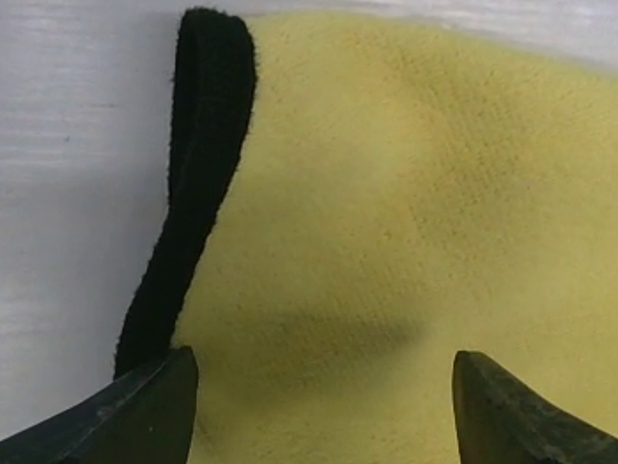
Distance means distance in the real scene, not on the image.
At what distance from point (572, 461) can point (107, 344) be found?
10.7cm

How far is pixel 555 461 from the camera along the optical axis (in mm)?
81

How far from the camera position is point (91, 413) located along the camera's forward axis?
10.4cm

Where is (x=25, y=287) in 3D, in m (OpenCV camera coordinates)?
(-0.059, 0.012, 0.148)

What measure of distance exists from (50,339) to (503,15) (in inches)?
4.74

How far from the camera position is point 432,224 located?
0.16 meters

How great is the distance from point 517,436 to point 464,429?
0.130 ft

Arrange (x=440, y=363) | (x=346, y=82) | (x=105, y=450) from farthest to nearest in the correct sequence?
1. (x=440, y=363)
2. (x=346, y=82)
3. (x=105, y=450)

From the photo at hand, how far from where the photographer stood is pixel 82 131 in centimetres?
14.2

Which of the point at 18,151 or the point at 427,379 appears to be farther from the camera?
the point at 427,379

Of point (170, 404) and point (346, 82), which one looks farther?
point (346, 82)

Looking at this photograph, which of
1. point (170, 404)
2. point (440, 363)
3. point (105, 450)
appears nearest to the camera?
point (105, 450)

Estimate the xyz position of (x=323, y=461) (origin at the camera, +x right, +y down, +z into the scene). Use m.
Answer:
(0.003, 0.057, 0.167)

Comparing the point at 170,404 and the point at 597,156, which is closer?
the point at 170,404

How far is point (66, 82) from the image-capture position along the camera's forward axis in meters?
0.14

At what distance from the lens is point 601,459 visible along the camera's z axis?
82 mm

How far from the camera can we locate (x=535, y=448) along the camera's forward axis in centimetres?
8.5

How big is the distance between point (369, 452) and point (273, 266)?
0.183 feet

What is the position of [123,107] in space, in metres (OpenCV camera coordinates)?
(-0.037, -0.025, 0.142)

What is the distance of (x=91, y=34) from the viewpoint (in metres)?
0.14

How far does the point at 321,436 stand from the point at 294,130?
0.243 feet

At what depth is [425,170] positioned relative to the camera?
0.15 meters

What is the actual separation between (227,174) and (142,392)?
5.0 cm
